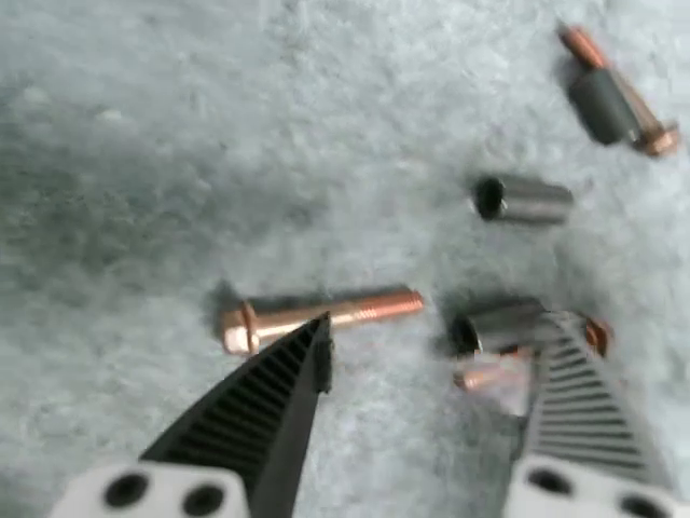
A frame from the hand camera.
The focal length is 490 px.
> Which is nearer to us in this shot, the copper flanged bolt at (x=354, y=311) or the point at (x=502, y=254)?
the copper flanged bolt at (x=354, y=311)
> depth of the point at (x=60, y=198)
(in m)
0.150 m
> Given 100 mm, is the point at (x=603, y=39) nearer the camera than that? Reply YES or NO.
NO
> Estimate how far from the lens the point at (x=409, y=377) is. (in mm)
178 mm
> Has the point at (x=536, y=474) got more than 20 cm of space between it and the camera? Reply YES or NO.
NO
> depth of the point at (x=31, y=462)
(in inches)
5.5 in
